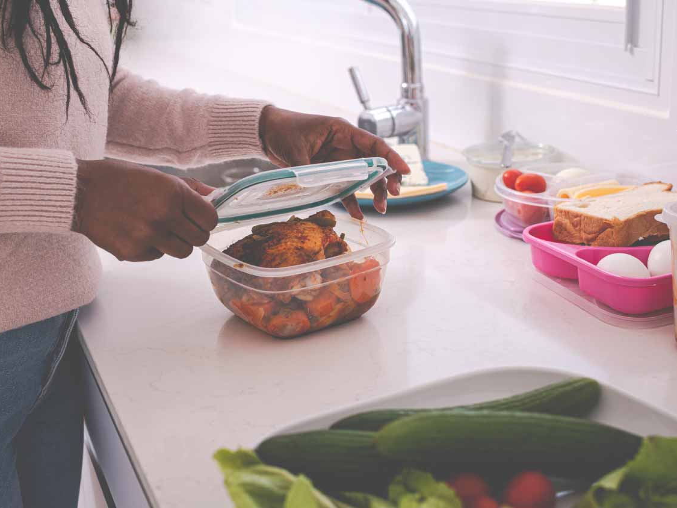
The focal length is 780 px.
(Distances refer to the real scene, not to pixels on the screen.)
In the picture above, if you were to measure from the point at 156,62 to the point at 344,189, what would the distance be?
8.03 ft

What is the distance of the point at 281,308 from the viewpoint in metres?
0.89

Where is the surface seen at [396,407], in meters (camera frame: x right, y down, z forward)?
(0.05, 0.13, 0.65)

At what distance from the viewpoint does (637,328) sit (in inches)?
35.8

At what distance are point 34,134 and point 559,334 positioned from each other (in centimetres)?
63

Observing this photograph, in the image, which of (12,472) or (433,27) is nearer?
(12,472)

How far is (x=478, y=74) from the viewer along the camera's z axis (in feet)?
5.49

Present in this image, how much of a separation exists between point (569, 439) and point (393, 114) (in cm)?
111

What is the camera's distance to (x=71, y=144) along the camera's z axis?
0.91m

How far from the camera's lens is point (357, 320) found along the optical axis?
96cm

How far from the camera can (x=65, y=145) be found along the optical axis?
2.94ft

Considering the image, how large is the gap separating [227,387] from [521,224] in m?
0.62

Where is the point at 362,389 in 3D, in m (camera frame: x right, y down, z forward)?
(0.02, 0.14, 0.79)

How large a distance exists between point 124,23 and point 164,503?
2.09 feet

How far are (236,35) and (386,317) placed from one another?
7.38ft

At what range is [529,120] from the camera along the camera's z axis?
155 centimetres

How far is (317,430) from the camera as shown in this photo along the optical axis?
583 mm

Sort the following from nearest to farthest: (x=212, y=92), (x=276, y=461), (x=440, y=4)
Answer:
(x=276, y=461), (x=440, y=4), (x=212, y=92)

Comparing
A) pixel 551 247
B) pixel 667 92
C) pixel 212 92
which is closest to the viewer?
pixel 551 247

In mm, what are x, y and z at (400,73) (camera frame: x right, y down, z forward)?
(154, -451, 1957)

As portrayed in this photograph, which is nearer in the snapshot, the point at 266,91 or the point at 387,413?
the point at 387,413

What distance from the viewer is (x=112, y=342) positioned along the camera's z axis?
93 cm

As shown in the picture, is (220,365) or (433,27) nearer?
(220,365)
